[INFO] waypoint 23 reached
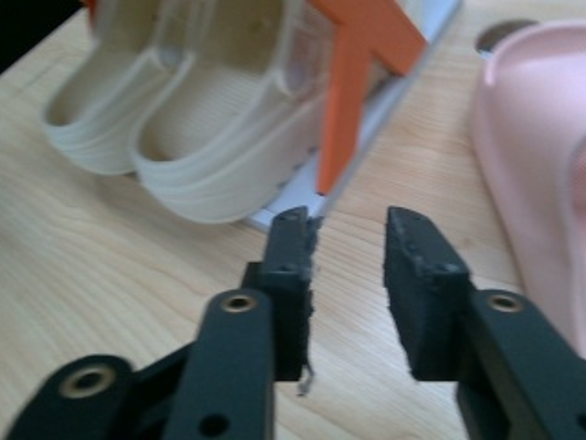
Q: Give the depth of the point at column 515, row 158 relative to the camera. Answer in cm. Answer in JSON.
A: {"result_cm": 18.0}
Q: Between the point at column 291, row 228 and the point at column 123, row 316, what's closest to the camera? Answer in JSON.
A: {"result": "point at column 291, row 228"}
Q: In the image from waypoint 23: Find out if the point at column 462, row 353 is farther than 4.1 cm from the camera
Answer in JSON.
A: {"result": true}
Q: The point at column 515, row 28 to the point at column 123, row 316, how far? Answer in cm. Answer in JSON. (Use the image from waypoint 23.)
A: {"result_cm": 33.4}
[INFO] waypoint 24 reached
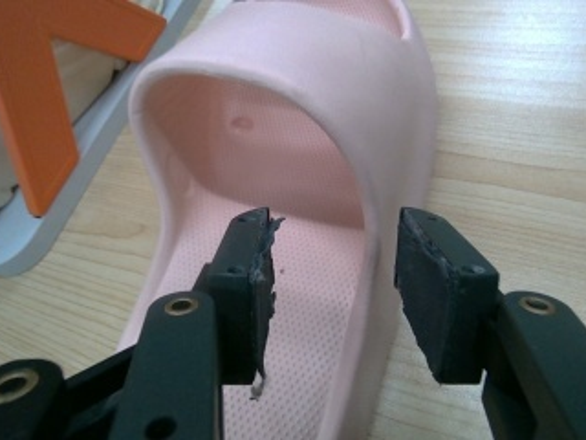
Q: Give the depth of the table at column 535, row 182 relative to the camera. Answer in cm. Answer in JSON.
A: {"result_cm": 16.1}
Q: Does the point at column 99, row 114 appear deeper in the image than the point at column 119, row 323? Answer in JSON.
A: {"result": true}
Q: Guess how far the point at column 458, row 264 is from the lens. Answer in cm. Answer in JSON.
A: {"result_cm": 7.3}
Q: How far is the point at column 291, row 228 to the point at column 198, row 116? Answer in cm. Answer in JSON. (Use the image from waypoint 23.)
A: {"result_cm": 18.9}
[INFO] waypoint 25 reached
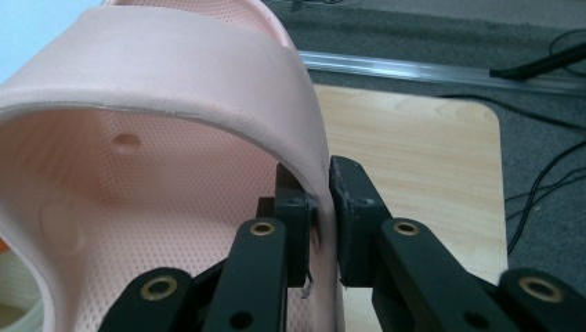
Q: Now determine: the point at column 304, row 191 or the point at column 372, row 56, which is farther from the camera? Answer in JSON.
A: {"result": "point at column 372, row 56"}
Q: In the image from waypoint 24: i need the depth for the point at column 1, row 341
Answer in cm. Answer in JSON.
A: {"result_cm": 18.8}
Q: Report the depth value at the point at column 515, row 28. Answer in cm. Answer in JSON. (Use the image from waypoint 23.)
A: {"result_cm": 27.9}
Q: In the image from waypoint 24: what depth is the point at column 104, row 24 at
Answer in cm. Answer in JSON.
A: {"result_cm": 21.2}
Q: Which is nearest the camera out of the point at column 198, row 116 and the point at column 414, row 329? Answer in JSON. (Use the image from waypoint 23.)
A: {"result": "point at column 414, row 329"}
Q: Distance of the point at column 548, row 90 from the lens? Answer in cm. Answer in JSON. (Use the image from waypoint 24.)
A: {"result_cm": 17.9}
